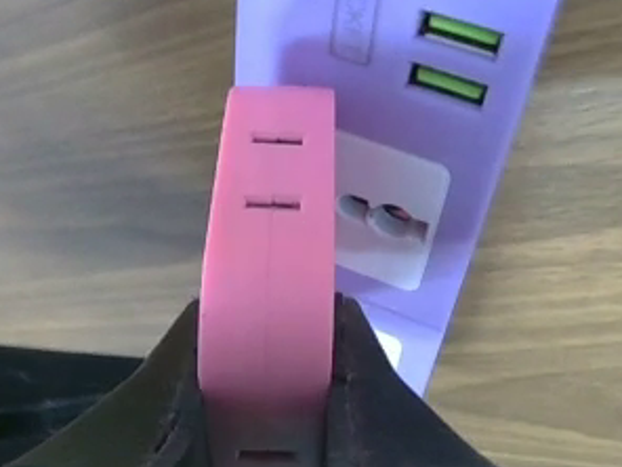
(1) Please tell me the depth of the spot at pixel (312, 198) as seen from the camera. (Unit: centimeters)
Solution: 12.0 cm.
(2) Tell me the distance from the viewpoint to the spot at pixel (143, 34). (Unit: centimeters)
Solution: 18.7 cm.
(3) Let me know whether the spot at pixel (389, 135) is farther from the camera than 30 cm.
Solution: No.
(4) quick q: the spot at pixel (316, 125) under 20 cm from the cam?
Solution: Yes.
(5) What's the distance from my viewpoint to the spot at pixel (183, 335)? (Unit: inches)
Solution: 4.8 in.
